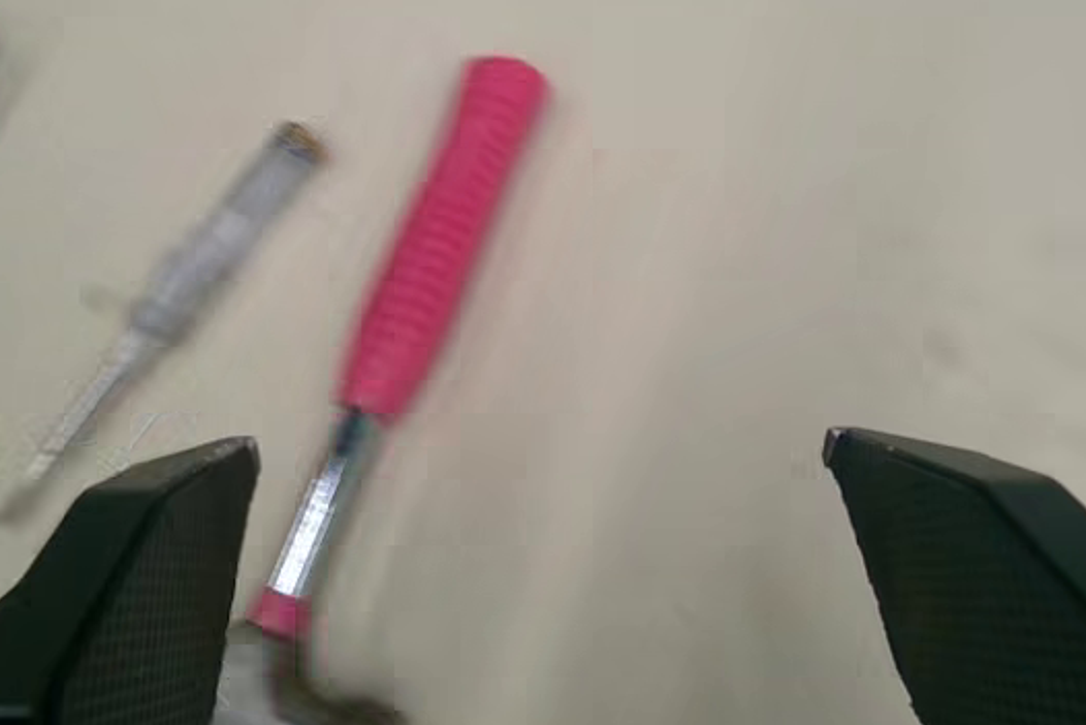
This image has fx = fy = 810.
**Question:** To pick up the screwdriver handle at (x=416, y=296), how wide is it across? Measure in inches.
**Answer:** 0.7

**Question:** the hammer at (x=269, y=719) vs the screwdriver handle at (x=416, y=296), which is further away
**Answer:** screwdriver handle

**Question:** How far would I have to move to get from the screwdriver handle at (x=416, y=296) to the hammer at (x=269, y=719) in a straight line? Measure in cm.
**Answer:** 9.3

